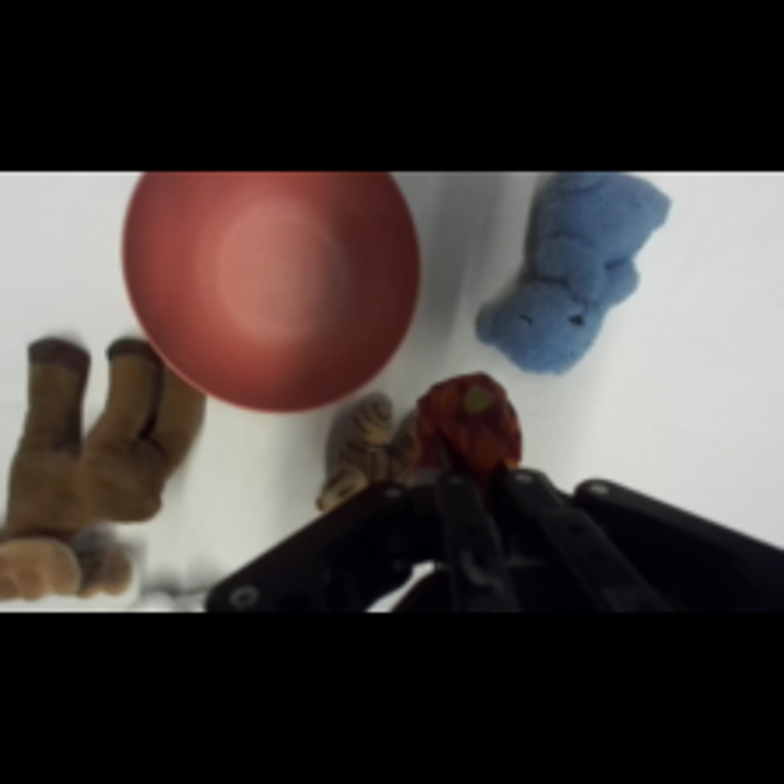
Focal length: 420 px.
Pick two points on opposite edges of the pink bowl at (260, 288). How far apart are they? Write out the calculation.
Actual size ≈ 17.7 cm
Edge pixels: (131, 292), (418, 292)
Apparent size = 418 - 131 = 287 px
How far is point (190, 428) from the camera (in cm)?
30.8
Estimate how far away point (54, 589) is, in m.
0.289
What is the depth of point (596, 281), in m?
0.270
